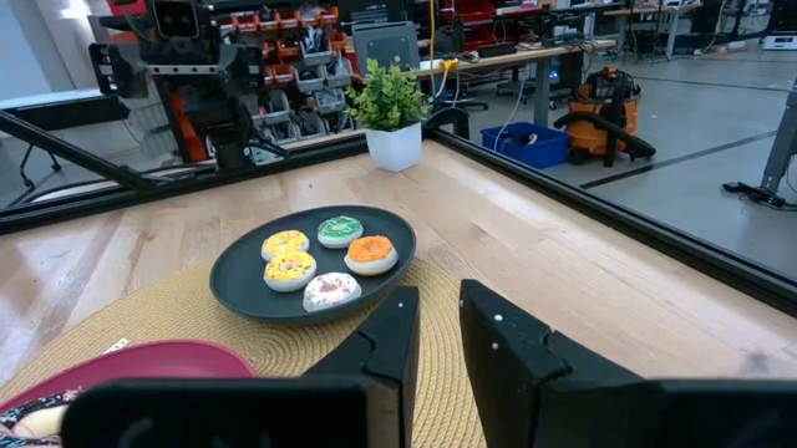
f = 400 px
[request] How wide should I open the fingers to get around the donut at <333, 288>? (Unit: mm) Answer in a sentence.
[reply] Measured across, the donut at <333, 288> comes to 45mm.
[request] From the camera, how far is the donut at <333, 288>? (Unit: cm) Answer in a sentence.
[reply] In camera coordinates, the donut at <333, 288> has a depth of 34.0cm.
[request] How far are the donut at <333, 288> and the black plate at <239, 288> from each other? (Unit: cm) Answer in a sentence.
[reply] From the donut at <333, 288> to the black plate at <239, 288> it is 9.7cm.
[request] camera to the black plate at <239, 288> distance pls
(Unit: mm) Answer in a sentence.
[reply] The black plate at <239, 288> is at a depth of 372mm.
